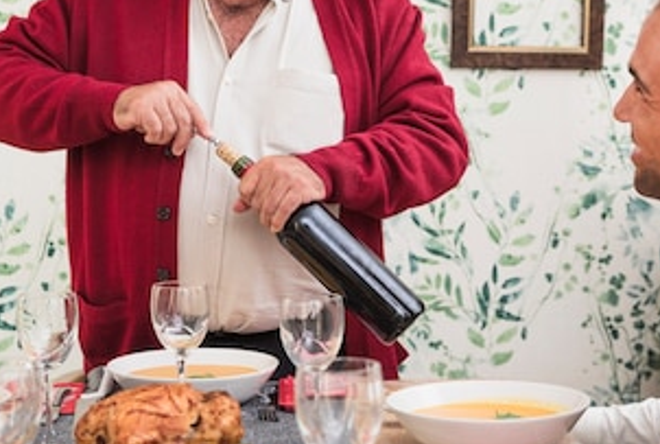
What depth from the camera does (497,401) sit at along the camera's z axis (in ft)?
6.16

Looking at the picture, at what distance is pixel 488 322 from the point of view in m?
3.51

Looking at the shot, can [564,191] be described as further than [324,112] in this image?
Yes

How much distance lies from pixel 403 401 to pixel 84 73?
3.37ft

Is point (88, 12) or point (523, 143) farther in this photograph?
point (523, 143)

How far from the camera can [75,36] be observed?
2490mm

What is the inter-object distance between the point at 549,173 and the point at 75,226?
1.43 m

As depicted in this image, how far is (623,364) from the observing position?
11.6ft

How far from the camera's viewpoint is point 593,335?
3520 millimetres

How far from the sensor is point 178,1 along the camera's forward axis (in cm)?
245

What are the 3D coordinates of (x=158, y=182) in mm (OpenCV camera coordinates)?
(-301, -69, 2325)

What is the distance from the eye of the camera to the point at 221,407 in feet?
4.81

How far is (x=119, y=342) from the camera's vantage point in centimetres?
240

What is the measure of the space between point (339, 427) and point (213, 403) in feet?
1.01

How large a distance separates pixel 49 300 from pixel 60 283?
5.66 feet

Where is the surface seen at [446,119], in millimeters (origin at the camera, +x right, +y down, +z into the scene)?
(209, -185, 2411)

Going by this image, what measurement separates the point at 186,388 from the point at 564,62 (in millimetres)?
2129

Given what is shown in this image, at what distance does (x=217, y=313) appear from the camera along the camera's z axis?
232 centimetres

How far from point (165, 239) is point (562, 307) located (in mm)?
1492

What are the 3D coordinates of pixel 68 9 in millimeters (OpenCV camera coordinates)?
(-497, -404, 2502)

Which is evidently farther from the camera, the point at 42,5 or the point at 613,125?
the point at 613,125
